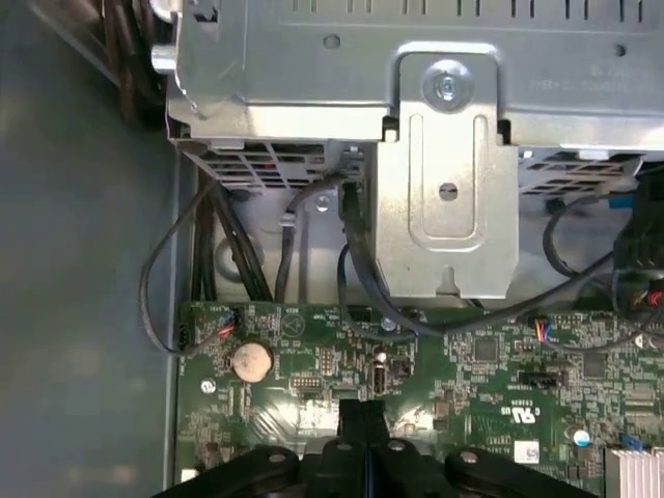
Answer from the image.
Query: Of the metal drive cage at pixel (446,186) and the surface at (582,375), which is a longer way from the camera?
Result: surface at (582,375)
Query: Camera distance of the surface at (363,266)? (in mm) A rough figure will do. Leave out the unit.
Result: 149
Query: The coin battery at pixel (250,360) is how far from the metal drive cage at pixel (446,186)? (in mm) A rough figure will do. Leave out the unit.
Result: 132
Query: Which one is less deep in the scene, the surface at (23,61) or the coin battery at pixel (250,360)?
Result: surface at (23,61)
Query: How far into the scene is the surface at (144,55), counting from the camera? (in mm) A rough figure will do. Leave out the unit.
Result: 130
Query: how about the surface at (532,356), is it farther than 330 millimeters from the camera
Answer yes or no.
Result: No.
